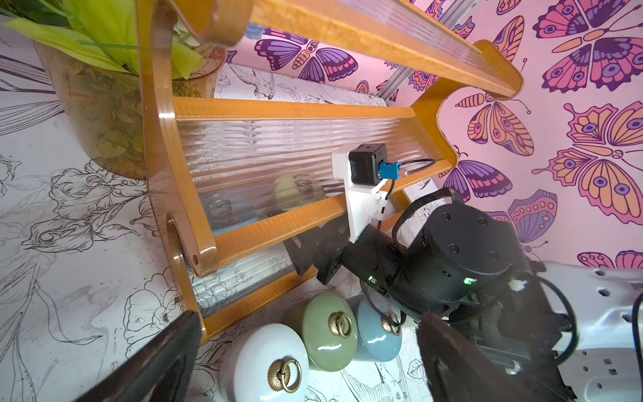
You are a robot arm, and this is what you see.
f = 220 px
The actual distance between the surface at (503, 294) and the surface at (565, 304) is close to 7 centimeters.
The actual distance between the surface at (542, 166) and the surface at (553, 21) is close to 30 centimeters.
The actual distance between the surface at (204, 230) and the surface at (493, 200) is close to 77 centimeters.
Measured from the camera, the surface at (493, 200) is 64 centimeters away.
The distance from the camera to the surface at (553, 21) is 50 centimeters.
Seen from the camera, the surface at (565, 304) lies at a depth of 19 centimeters.
